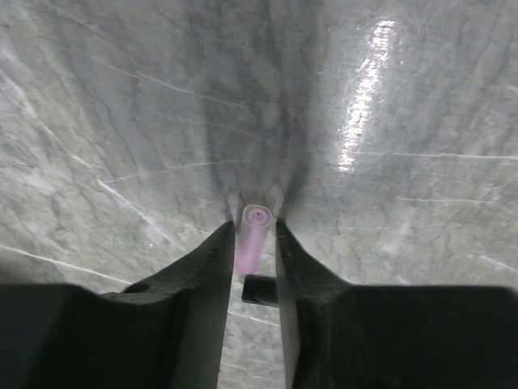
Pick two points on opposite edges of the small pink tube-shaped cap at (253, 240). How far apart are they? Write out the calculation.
Actual size ~ 1.3 cm
Edge pixels: (238, 236), (264, 243)
Size in pixels = sqrt((264 - 238)**2 + (243 - 236)**2) = 27 px
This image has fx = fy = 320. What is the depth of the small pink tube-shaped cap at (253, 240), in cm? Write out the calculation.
Depth = focal length * actual size / size in pixels = 320 * 1.3 / 27 = 15.4 cm
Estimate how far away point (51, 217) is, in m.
0.157
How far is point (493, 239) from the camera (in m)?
0.143
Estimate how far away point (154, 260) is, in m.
0.177
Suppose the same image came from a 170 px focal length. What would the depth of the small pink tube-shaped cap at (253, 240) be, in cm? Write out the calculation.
Depth = focal length * actual size / size in pixels = 170 * 1.3 / 27 = 8.2 cm
